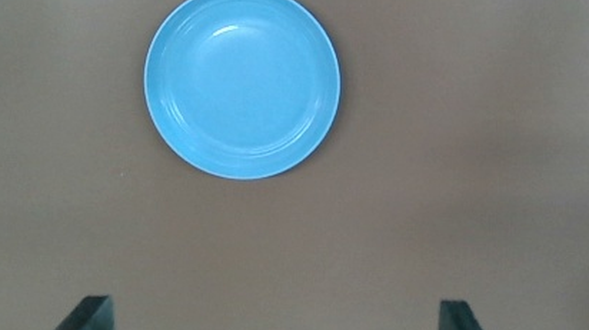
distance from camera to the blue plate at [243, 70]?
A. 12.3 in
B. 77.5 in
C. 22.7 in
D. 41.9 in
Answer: C. 22.7 in
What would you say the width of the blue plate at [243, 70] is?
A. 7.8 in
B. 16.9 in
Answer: A. 7.8 in
